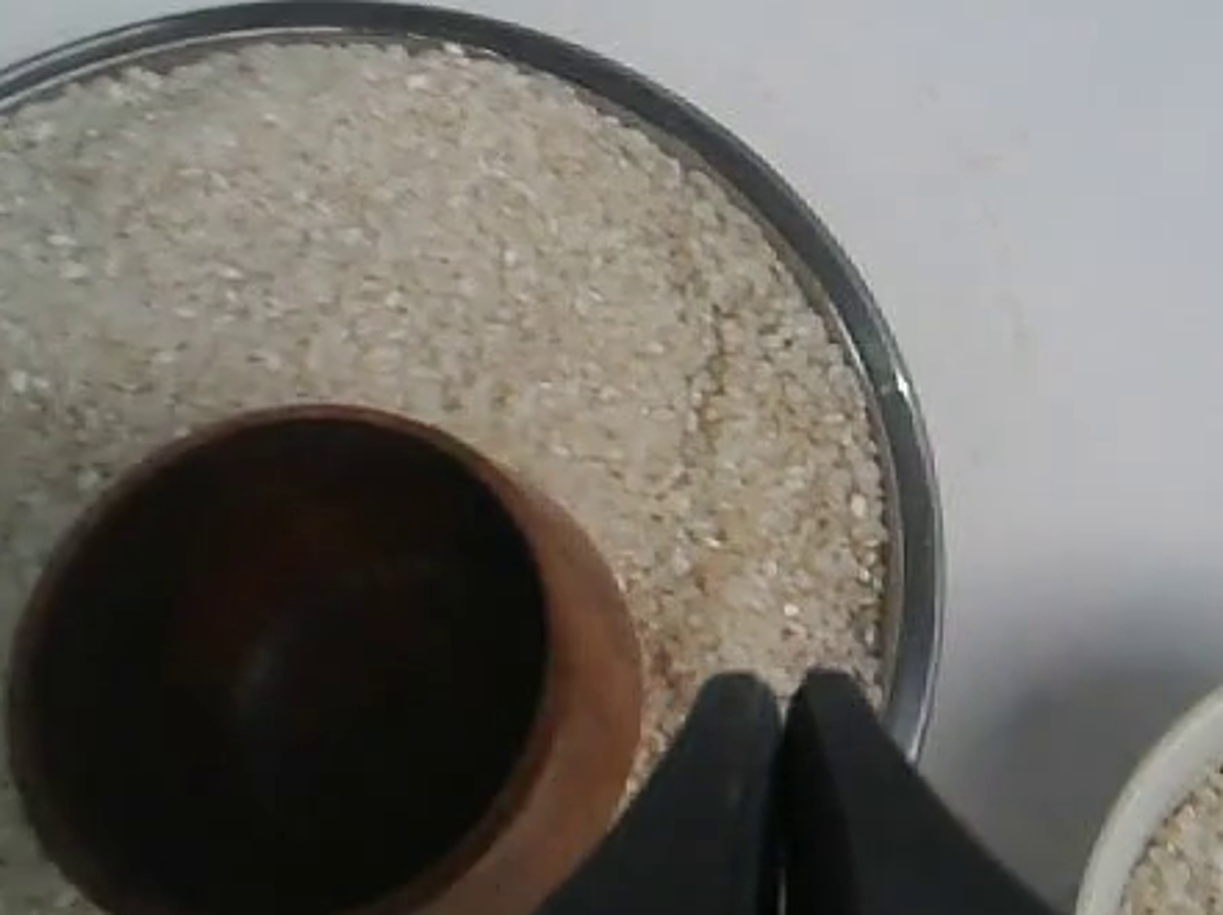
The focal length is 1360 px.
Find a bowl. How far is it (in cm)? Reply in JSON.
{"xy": [323, 716], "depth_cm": 23.0}
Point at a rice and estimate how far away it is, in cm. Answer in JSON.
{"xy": [148, 253], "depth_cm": 25.8}
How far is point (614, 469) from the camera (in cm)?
25.3
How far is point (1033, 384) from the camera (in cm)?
29.5
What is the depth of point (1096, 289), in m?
0.303
